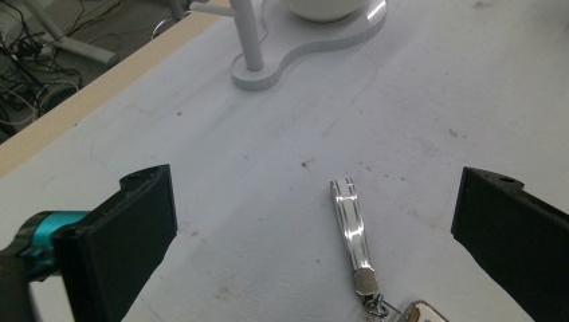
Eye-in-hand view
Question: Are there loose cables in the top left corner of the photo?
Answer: Yes, there are.

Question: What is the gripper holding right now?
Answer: The gripper isn't holding anything; its jaws are open.

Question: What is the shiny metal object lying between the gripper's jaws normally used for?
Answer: Trimming nails

Question: Judging by depth only, is the point at (550,26) nearer to the viewer than the nail clipper located at (352,227)? Reply YES or NO.
Answer: NO

Question: Give me the depth of the point at (176,138). Tell me briefly.
Answer: Approximately 0.303 m.

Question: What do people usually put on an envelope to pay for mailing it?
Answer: A postage stamp

Question: Is the point at (15,113) nearer the camera than the point at (395,129), or is it the reverse? Answer in a sentence.
Answer: The nearer one is the point at (395,129).

